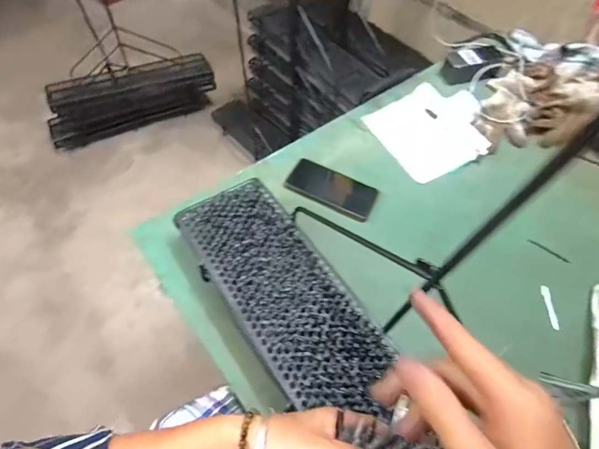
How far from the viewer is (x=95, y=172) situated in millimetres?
1561

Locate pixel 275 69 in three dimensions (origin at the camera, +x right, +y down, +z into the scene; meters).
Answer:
(-0.096, -0.619, 1.434)

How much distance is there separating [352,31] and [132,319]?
120.5 cm

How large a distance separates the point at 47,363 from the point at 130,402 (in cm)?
28.7

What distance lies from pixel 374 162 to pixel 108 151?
1340 mm

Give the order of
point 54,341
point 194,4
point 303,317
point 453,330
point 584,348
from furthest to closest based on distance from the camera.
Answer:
point 194,4
point 54,341
point 584,348
point 303,317
point 453,330

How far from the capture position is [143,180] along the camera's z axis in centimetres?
137.1

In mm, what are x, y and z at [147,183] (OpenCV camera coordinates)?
(-578, -156, 1362)

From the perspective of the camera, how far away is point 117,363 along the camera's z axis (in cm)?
107.3

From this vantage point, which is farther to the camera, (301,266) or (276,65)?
(276,65)

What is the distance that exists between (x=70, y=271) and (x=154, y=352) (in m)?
0.423

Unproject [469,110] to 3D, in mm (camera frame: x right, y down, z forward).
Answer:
(365, -244, 768)

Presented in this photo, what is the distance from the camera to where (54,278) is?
3.961 feet

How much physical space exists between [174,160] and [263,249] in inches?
40.91

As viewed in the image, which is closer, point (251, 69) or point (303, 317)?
point (303, 317)

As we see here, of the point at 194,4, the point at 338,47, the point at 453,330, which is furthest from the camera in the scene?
the point at 194,4

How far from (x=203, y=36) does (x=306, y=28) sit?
1587 millimetres

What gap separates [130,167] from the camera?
4.601 feet

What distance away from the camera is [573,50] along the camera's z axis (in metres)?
0.842

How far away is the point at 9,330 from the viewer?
1114 millimetres

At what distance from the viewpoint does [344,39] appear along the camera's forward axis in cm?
127.0

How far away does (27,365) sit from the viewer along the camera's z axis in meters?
1.060

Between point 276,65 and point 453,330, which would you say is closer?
point 453,330
